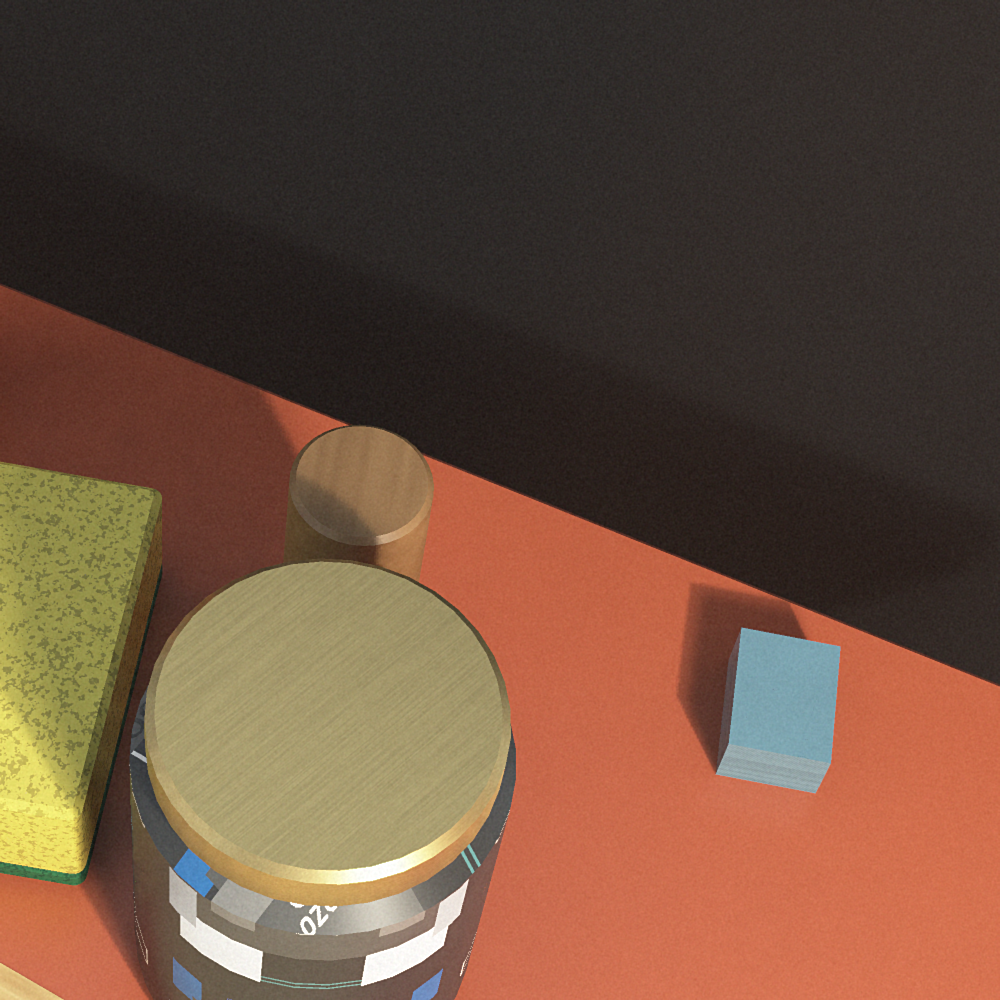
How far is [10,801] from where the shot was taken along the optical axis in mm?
557

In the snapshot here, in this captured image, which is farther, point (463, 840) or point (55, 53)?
point (55, 53)

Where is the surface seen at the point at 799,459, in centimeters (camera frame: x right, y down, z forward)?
(11.4, -1.5, 90.7)

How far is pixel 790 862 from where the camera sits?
2.020ft

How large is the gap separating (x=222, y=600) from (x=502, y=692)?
6.2 cm

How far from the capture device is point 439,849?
1.574 feet

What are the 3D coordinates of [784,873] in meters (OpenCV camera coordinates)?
(0.073, 0.096, 0.614)

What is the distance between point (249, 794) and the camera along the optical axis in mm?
480

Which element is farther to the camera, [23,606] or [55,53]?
[55,53]

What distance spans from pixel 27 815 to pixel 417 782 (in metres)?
0.120

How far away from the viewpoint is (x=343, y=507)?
55.4 centimetres

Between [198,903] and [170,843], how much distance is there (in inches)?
0.55

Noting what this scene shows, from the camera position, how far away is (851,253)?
809 millimetres

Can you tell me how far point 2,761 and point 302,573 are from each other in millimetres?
102

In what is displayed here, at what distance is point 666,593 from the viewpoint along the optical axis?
0.656 m

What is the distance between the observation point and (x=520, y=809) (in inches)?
24.22

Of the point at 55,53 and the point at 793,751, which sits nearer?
the point at 793,751
